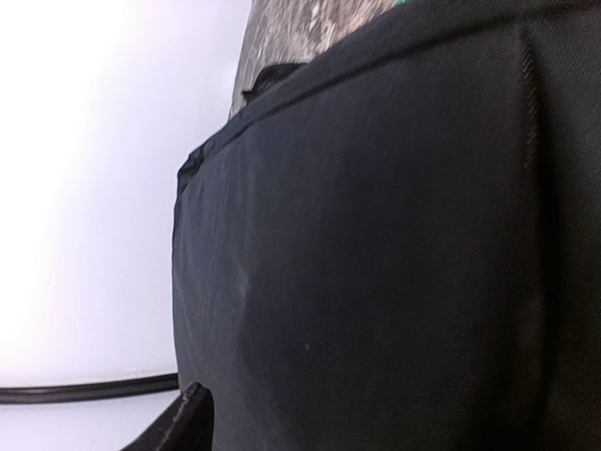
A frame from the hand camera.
the spot at (335,306) distance to camera (centimetres) = 10.3
depth of the spot at (141,294) (centimetres) = 51.8
the spot at (387,87) distance from lens (centimetres) = 8.5
the spot at (57,368) camera depth (centimetres) = 49.1
sensor-to-spot at (24,294) distance (centimetres) = 40.3
farther one between the spot at (36,260) and the spot at (438,271) = spot at (36,260)
